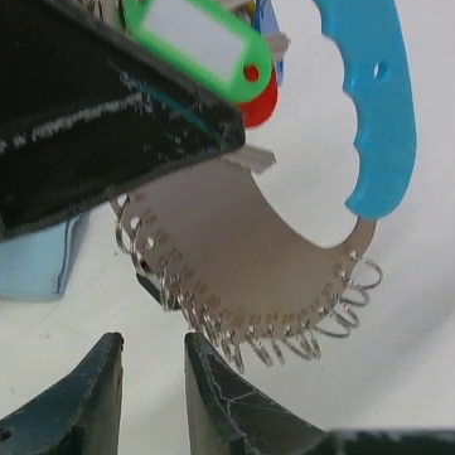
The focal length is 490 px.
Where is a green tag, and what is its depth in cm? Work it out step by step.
Pixel: (201, 38)
Edge pixels: (174, 65), (219, 4)
Apparent size = √((219 − 174)² + (65 − 4)²) = 76 px
Physical size ≈ 2.2 cm
Distance from the camera = focal length × physical size / apparent size = 490 × 2.2 / 76 = 14.2 cm
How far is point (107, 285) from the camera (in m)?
0.355
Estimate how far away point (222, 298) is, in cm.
19.2
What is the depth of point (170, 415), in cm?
29.5
